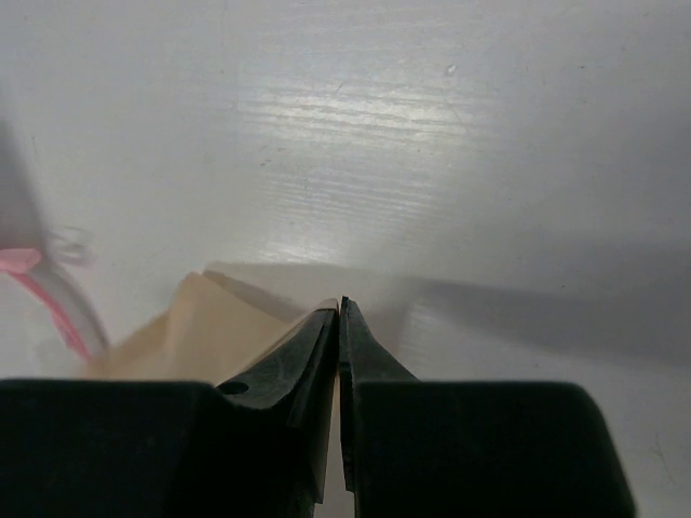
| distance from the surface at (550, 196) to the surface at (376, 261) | 73 millimeters |
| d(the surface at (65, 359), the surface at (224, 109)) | 196 millimeters |
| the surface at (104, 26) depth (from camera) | 209 millimeters |
